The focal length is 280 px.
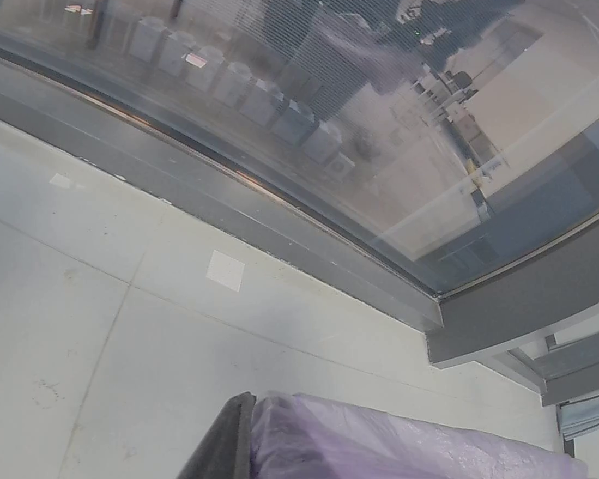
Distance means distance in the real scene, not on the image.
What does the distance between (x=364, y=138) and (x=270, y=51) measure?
17.7cm

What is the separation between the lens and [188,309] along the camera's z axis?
33.5cm

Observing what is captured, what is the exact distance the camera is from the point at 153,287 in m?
0.318

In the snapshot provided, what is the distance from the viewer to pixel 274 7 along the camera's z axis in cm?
27.5

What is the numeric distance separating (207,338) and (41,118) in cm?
38.8

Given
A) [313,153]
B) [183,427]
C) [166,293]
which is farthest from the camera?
[313,153]

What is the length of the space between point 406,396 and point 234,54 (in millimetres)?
662

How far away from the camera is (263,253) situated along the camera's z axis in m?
0.469

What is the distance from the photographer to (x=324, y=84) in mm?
348

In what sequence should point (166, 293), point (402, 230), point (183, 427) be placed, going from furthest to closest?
1. point (402, 230)
2. point (166, 293)
3. point (183, 427)

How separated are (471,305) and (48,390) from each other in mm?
763

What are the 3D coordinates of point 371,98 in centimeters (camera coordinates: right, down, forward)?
(10.1, -18.6, 35.9)

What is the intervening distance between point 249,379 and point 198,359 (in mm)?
76

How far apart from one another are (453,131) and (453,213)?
0.170 metres

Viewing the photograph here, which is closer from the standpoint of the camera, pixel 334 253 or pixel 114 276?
pixel 114 276

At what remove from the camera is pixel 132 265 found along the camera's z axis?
1.024 feet

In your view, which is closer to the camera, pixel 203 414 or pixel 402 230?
pixel 203 414

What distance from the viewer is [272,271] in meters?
0.462

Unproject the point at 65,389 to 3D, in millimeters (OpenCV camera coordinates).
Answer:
(-227, 150, 198)

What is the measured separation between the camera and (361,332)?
1.743 feet

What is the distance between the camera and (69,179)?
0.305 metres

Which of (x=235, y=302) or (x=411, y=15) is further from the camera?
(x=235, y=302)

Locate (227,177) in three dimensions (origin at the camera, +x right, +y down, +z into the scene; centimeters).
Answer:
(-11.2, -9.8, 43.0)
